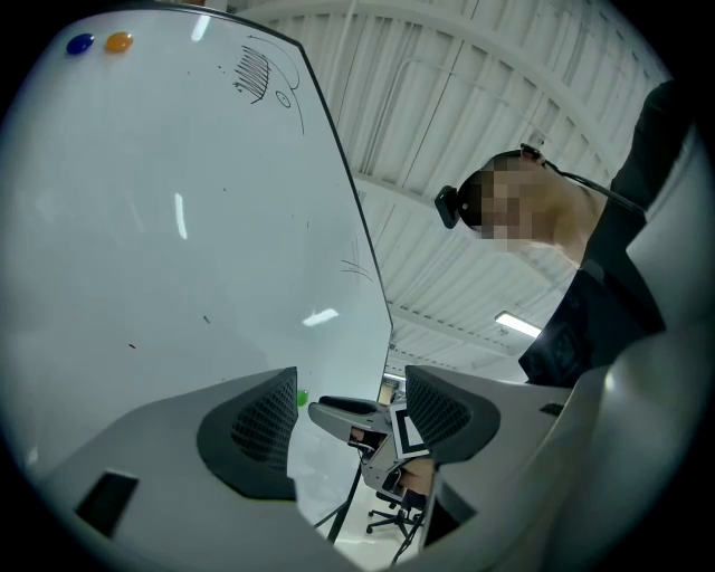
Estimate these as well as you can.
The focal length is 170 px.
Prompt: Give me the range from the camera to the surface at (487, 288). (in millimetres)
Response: 1964 mm

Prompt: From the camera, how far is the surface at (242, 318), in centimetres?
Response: 16.6 cm

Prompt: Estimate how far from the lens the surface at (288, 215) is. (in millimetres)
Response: 231 mm

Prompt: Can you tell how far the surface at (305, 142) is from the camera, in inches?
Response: 9.9 in

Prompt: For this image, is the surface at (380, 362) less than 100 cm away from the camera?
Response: yes

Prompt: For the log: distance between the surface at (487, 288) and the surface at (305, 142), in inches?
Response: 100.9 in

